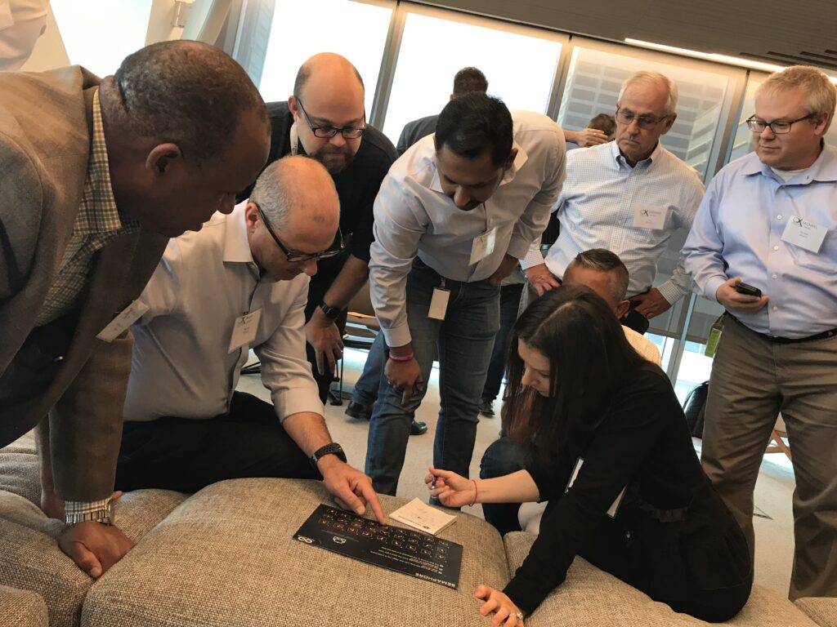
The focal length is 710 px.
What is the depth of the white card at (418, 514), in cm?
168.5
